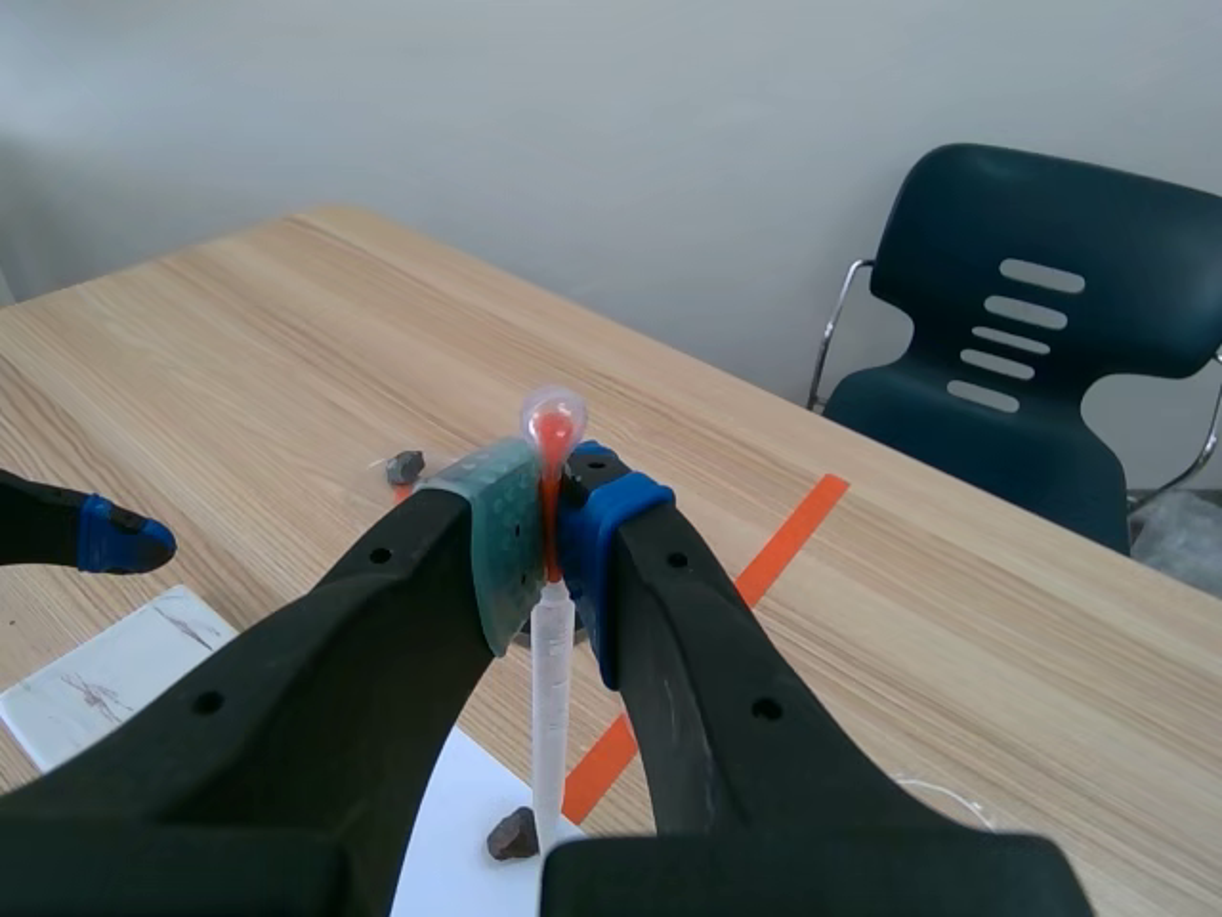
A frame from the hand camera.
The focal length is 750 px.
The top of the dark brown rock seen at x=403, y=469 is 2 centimeters above the table.
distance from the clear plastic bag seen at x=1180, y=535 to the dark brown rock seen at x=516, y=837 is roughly 168 centimeters
